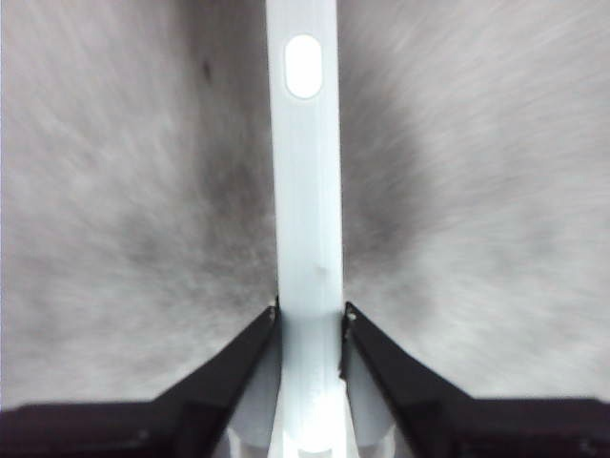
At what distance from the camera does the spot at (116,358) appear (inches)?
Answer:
6.0 in or so.
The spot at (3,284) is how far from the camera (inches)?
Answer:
Its depth is about 5.8 in.
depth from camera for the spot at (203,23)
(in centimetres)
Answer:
14.1 cm or so.
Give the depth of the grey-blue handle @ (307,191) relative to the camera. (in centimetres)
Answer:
Maybe 11.2 cm.
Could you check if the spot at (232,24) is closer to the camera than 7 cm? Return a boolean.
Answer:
False
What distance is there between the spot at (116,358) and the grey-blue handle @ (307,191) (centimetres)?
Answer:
About 9.5 cm.
